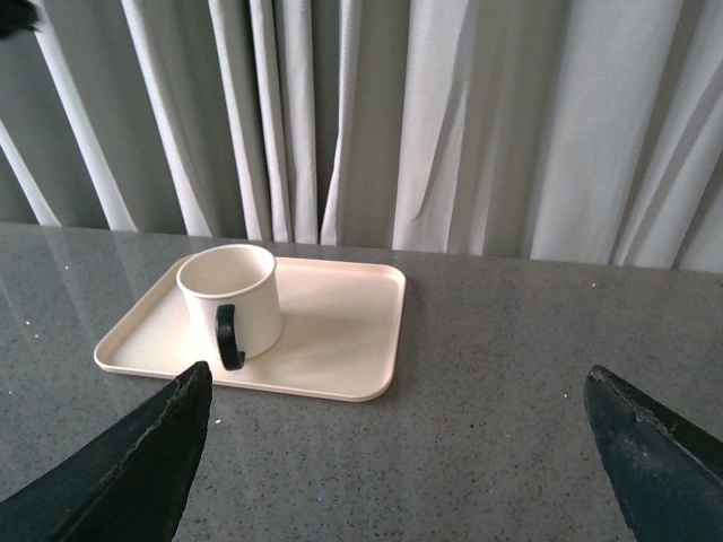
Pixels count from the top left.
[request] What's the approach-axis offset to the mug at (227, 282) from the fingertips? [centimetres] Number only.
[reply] 34.5
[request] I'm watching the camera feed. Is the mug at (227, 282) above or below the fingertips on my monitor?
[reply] above
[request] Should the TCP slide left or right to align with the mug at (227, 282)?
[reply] left
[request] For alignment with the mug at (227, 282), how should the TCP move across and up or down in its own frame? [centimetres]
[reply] 15.6 to the left; 18.2 down
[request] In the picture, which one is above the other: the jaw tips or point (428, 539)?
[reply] the jaw tips
